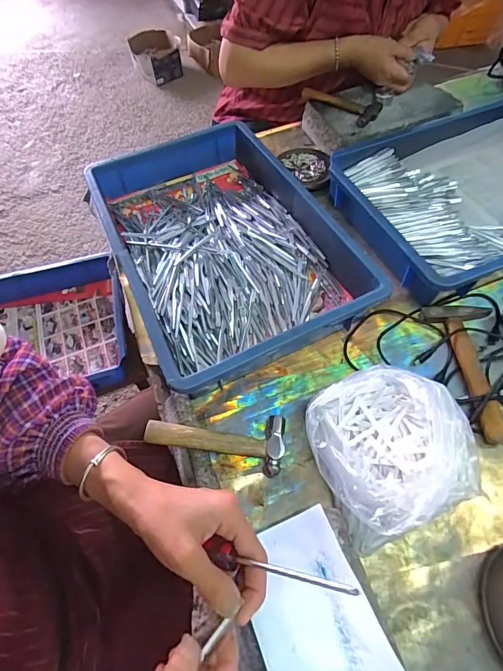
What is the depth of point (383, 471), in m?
0.34
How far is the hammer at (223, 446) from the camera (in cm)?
43.7
